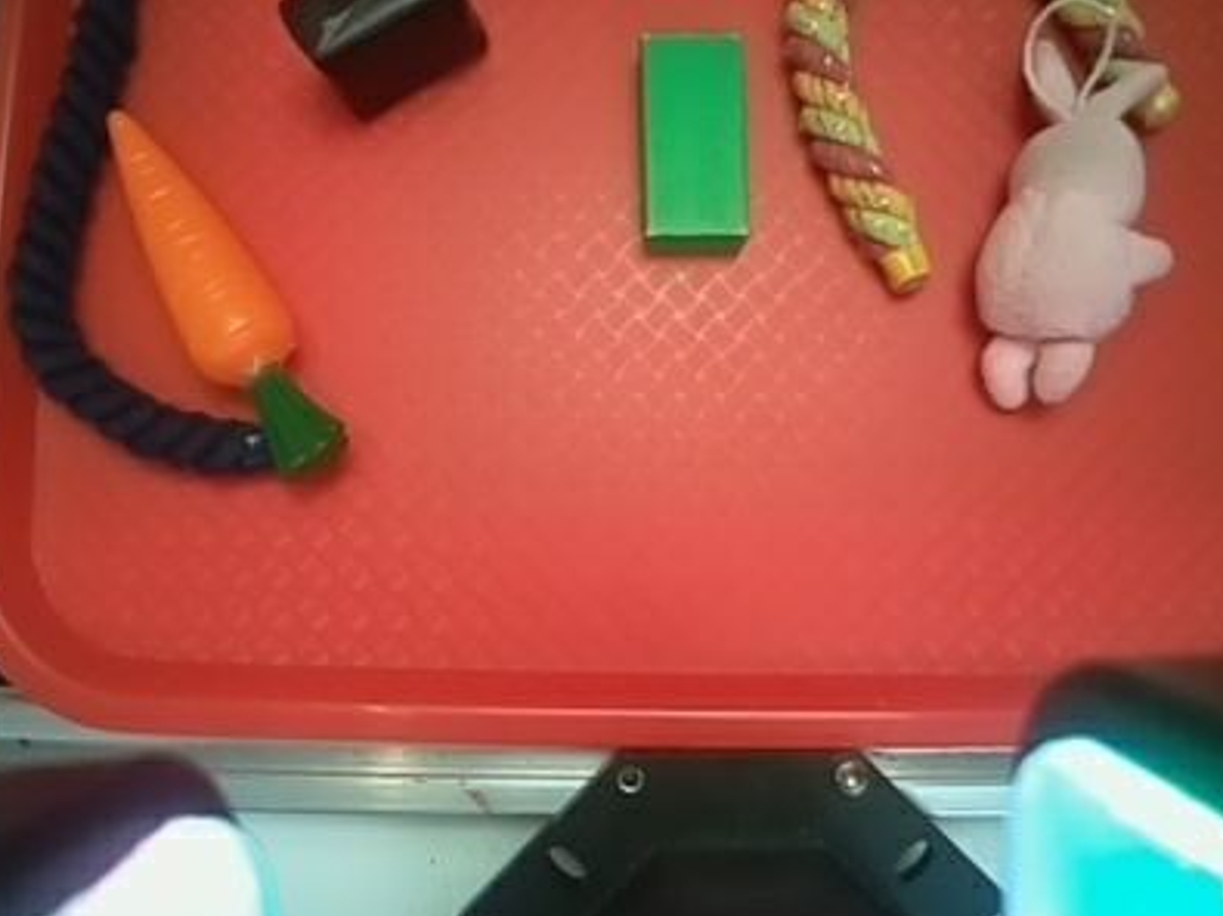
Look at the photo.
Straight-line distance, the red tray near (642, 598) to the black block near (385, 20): 16.9 cm.
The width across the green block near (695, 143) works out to 2.9 cm.
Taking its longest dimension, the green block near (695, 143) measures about 6.1 cm.
